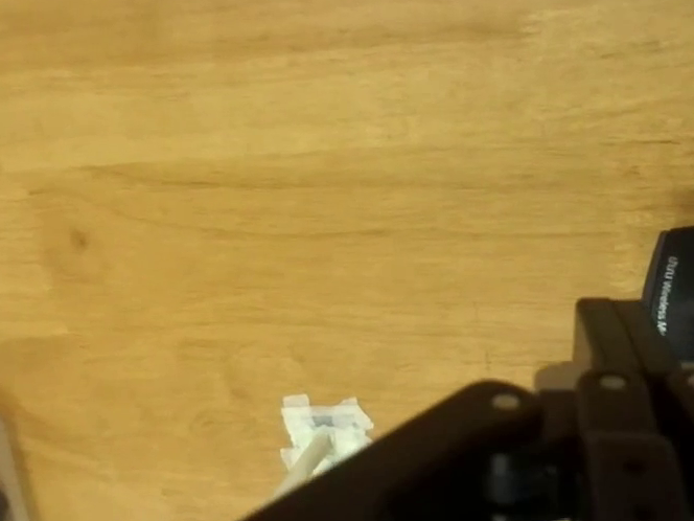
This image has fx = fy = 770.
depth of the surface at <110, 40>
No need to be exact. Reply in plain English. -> The surface at <110, 40> appears at a camera distance of 0.33 m.
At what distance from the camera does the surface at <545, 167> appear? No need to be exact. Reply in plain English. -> The surface at <545, 167> lies at roughly 0.26 m from the camera.
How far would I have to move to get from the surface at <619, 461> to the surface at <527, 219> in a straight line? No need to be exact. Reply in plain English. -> The Euclidean distance from the surface at <619, 461> to the surface at <527, 219> measures 0.18 m.
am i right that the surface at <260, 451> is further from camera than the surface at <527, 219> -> Yep.
